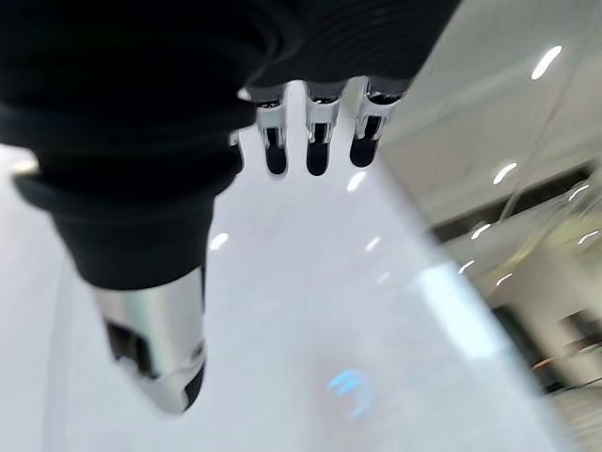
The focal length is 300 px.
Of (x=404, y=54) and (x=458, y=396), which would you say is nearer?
(x=404, y=54)

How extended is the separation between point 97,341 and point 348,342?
18.05 inches

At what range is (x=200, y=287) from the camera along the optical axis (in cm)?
7.8

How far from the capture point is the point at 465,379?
1.137 feet

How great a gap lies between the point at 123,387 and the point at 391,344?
1.391 ft

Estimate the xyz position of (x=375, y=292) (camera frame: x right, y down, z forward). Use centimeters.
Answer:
(13.2, 7.7, 43.7)

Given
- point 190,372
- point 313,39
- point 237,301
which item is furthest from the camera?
point 237,301

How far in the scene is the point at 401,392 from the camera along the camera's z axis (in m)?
0.363

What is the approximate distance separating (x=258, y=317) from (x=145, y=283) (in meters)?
0.424

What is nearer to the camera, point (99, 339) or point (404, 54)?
point (404, 54)

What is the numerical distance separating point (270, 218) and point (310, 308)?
0.646ft

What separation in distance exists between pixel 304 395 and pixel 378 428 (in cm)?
9.7

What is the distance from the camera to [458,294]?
0.398 meters

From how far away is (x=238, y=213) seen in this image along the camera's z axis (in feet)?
1.973

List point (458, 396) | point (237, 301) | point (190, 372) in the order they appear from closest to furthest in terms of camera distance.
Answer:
1. point (190, 372)
2. point (458, 396)
3. point (237, 301)

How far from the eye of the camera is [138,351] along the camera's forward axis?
75 mm

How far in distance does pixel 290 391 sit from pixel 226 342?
5.09 inches

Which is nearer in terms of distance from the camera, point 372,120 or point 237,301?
point 372,120

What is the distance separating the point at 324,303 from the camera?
0.448 metres

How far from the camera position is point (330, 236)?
19.95 inches

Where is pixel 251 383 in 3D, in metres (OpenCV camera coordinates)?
(-0.050, 0.206, 0.428)

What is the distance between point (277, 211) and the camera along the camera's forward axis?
570mm

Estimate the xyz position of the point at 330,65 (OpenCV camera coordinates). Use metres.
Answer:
(0.011, -0.042, 0.072)
